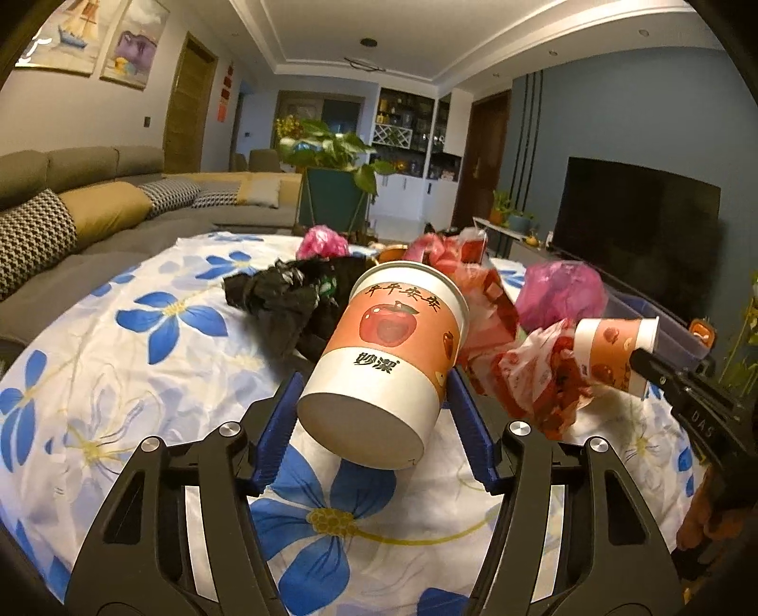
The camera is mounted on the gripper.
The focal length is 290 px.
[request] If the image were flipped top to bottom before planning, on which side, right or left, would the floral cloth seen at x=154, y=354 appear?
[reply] left
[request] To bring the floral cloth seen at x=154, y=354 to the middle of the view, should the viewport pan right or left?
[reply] left
